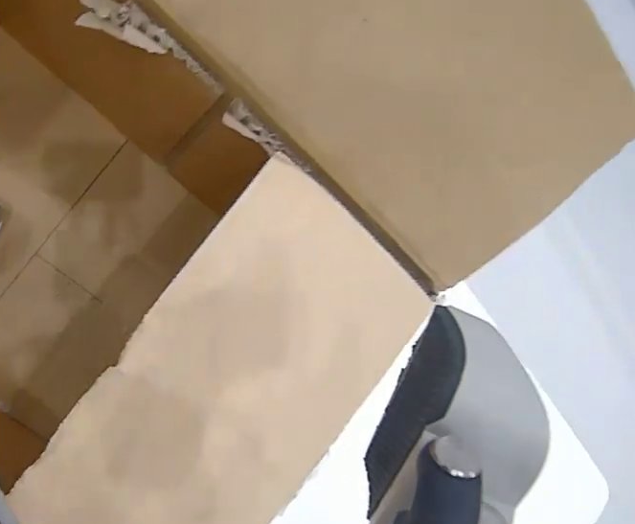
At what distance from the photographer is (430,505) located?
0.076 metres

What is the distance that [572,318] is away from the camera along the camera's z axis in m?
1.516

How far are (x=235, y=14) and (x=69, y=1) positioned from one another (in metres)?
0.092

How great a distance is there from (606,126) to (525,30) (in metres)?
0.060

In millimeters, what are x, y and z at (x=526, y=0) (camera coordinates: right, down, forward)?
(87, -108, 216)

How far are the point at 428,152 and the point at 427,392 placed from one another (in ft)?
0.518

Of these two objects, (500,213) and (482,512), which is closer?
(482,512)

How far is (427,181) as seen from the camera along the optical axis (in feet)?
0.781

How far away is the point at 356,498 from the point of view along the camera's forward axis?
1.473 ft

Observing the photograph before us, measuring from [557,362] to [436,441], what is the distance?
1.580m

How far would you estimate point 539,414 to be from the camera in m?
0.093

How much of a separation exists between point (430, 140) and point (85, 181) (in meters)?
0.237

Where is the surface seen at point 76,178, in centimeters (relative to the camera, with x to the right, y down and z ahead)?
(-17.5, -5.9, 31.5)

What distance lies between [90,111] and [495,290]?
1.241 m

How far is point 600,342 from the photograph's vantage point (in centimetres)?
158.0

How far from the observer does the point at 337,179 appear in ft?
0.763

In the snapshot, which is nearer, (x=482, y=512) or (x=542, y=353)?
(x=482, y=512)

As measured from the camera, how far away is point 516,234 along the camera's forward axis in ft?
0.828

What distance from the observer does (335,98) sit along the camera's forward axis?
220 mm

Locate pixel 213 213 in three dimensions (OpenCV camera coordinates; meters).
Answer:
(-0.083, -0.036, 0.367)

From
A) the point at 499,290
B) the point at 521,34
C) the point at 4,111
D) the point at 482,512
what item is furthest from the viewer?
the point at 499,290

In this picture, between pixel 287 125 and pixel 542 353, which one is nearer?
pixel 287 125

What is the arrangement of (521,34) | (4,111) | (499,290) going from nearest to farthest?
(521,34)
(4,111)
(499,290)
